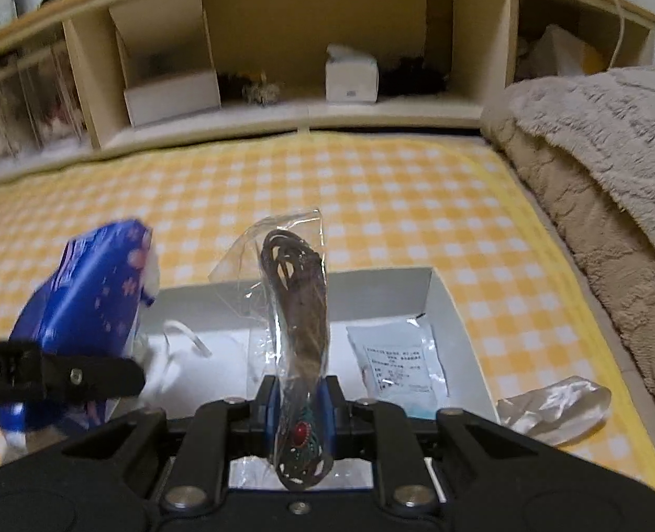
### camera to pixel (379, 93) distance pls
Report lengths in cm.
67 cm or so.

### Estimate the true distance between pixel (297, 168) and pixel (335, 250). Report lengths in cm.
They're about 17 cm apart.

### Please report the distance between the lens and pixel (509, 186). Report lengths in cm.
Depth: 47 cm.

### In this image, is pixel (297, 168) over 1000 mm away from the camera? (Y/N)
N

